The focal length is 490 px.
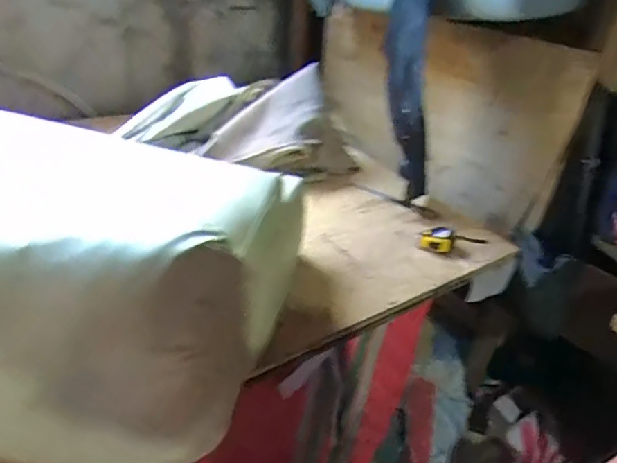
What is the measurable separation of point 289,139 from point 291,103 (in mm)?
112

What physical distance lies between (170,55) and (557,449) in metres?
1.916

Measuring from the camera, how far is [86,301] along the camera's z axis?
541 millimetres

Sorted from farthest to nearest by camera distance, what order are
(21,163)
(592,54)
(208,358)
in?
1. (592,54)
2. (21,163)
3. (208,358)

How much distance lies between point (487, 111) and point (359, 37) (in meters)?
0.471

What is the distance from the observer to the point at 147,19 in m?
1.632

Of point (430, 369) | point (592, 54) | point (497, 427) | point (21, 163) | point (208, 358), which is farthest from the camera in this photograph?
point (430, 369)

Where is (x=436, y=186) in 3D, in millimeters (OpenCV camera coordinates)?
(411, -143, 1543)

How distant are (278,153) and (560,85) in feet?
2.439

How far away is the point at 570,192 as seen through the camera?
3.906ft

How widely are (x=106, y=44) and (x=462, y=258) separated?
1.376 m

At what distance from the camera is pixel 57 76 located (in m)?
1.758

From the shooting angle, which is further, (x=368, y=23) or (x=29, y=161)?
(x=368, y=23)

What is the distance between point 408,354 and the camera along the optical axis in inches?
51.14

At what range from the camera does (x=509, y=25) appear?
102.8cm

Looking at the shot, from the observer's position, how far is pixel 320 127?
1325 mm

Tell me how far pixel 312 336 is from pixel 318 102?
2.073 ft

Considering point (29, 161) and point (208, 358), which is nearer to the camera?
point (208, 358)

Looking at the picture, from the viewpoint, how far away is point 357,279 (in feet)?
3.462

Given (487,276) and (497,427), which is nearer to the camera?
(487,276)

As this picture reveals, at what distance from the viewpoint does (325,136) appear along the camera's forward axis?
1.351 meters

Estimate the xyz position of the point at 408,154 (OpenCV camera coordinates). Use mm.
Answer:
(279, -212, 1342)

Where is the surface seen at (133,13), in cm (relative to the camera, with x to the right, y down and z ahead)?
(-55.6, -69.5, 161.1)
